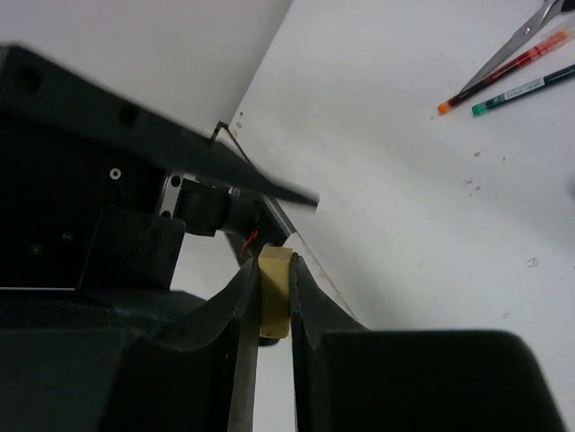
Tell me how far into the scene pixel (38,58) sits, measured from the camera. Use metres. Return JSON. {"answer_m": 0.121}
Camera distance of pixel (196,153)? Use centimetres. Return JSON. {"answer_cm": 14.2}
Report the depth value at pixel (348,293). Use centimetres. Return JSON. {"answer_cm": 40.8}
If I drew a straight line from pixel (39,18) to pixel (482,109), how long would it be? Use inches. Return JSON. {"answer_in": 26.8}
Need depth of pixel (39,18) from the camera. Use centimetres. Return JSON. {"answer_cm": 57.8}
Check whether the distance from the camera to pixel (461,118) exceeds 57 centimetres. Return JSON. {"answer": false}
